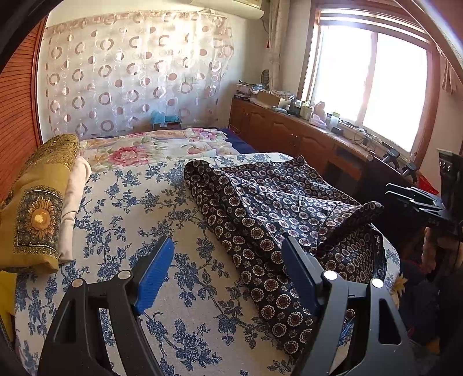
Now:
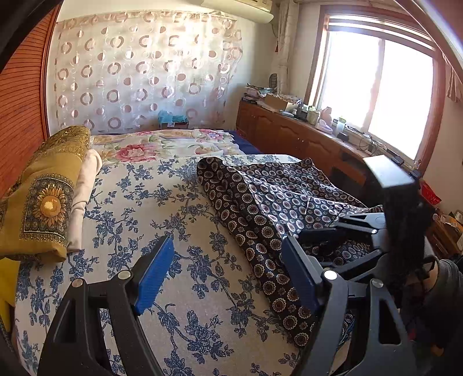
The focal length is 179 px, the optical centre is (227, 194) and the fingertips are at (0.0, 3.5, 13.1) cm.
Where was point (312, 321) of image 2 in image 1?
[302, 329]
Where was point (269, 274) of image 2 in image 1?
[256, 281]
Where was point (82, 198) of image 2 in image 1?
[72, 208]
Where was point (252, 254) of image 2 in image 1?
[239, 261]
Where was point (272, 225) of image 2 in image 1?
[261, 226]
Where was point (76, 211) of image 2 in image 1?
[66, 222]
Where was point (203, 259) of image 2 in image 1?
[190, 267]
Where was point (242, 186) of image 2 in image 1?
[229, 189]
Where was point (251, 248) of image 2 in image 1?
[237, 254]
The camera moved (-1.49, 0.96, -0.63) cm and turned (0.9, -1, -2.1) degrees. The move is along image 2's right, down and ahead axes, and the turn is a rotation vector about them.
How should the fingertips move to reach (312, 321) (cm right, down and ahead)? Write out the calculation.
Same point in image 1: (302, 329)
Lens distortion: too large to triangulate
Depth ~ 12.3 cm
Right of the camera ~ 8.0 cm
Down from the camera ~ 12.1 cm
From the fingertips = (right, down, depth) - fingertips = (8.0, 12.1, 12.3) - (0.0, 3.5, 13.1) = (8.0, 8.6, -0.8) cm
Between the fingers? no
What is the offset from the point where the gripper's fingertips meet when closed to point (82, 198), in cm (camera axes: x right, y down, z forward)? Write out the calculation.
Same point in image 1: (72, 208)
Lens distortion: too large to triangulate
Depth ~ 20.7 cm
Right of the camera ~ -22.0 cm
Down from the camera ~ 0.7 cm
From the fingertips = (right, down, depth) - fingertips = (-22.0, 0.7, 20.7) - (0.0, 3.5, 13.1) = (-22.0, -2.8, 7.6) cm
Between the fingers? no
